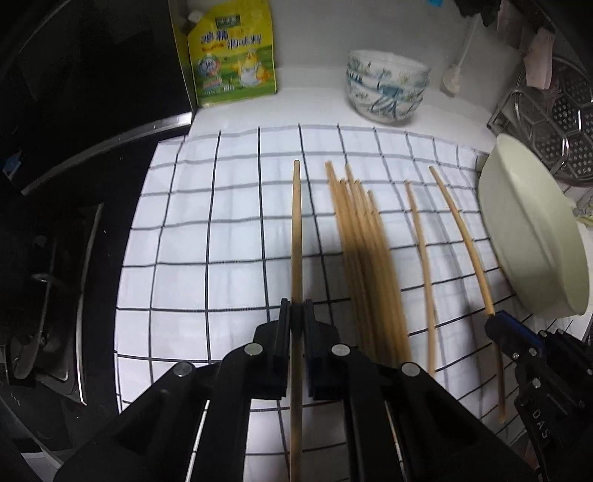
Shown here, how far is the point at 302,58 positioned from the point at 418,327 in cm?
40.2

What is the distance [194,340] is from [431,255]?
0.222m

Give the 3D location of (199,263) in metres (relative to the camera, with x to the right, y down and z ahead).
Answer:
(-0.079, 0.013, 0.175)

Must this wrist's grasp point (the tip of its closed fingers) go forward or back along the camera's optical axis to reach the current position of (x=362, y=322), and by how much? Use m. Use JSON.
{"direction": "forward", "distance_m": 0.034}

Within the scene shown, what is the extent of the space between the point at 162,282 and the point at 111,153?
0.269m

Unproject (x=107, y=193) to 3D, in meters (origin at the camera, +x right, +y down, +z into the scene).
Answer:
(-0.244, -0.071, 0.212)

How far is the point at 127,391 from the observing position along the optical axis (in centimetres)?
11.7

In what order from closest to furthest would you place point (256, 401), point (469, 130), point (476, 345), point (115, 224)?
point (256, 401) < point (476, 345) < point (115, 224) < point (469, 130)

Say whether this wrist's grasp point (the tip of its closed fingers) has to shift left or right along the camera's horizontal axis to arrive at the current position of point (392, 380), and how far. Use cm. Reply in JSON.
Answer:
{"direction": "right", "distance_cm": 3.5}

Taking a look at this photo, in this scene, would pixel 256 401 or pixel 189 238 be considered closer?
pixel 256 401

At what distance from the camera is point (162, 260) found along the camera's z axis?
17.0 cm

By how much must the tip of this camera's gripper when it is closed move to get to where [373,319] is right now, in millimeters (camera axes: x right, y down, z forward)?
(62, 21, 35)

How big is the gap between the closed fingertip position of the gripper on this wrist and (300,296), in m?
0.007

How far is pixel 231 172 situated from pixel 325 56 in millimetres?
270

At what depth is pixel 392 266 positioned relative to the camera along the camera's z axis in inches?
7.29

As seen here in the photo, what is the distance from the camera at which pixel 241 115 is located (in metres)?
0.274

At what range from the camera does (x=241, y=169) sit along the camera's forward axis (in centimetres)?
21.8

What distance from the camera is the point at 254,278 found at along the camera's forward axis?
0.175 meters

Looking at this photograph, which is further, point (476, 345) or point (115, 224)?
point (115, 224)

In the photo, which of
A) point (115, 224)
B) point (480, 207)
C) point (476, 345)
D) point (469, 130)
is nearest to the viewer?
point (476, 345)

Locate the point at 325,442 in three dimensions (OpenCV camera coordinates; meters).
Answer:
(0.022, 0.145, 0.122)

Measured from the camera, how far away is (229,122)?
0.877ft

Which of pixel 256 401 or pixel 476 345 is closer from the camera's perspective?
pixel 256 401

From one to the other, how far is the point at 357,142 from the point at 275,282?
0.187m

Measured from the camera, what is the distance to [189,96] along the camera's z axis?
0.245 metres

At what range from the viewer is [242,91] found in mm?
280

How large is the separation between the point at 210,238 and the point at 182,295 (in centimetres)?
5.4
